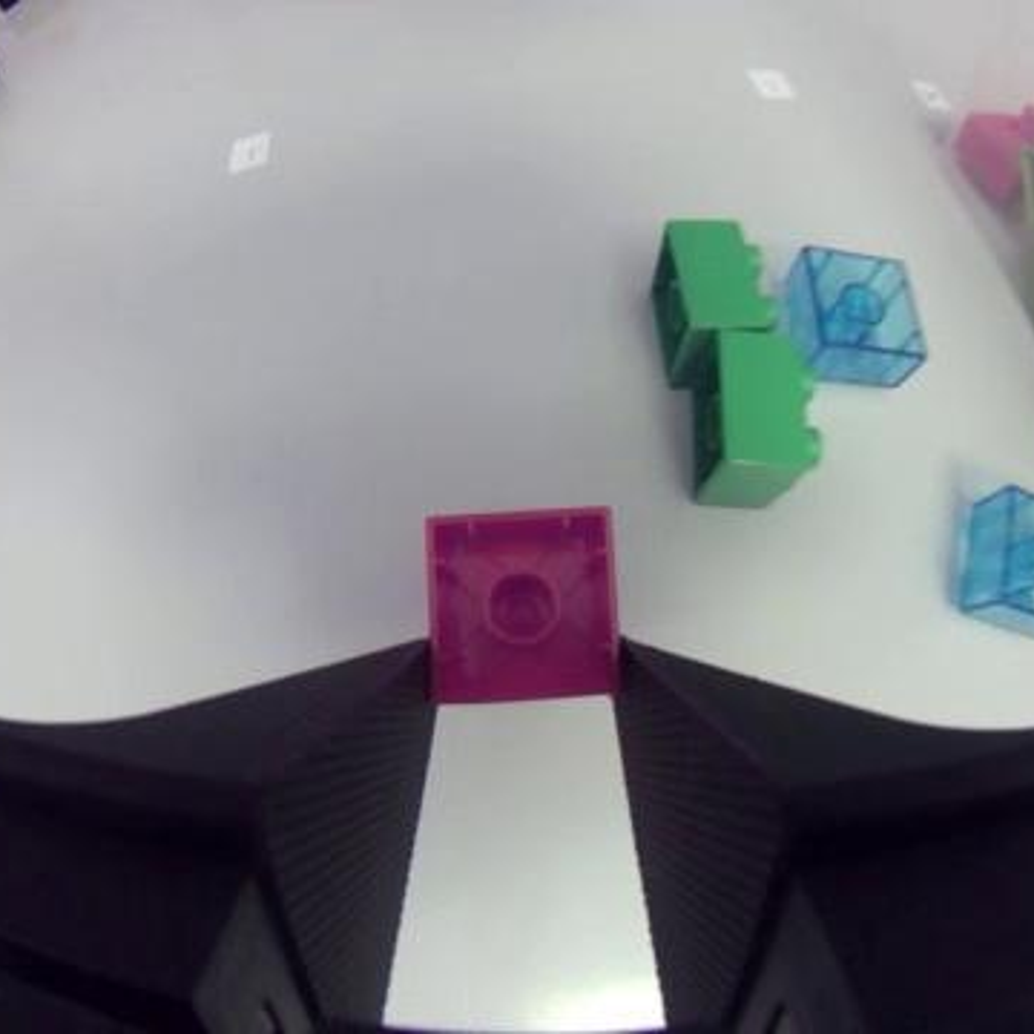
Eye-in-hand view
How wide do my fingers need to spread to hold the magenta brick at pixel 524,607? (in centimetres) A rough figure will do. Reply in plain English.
The width of the magenta brick at pixel 524,607 is 3 centimeters.
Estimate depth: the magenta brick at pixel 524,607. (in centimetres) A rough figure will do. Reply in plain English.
The magenta brick at pixel 524,607 is at a depth of 11 centimeters.
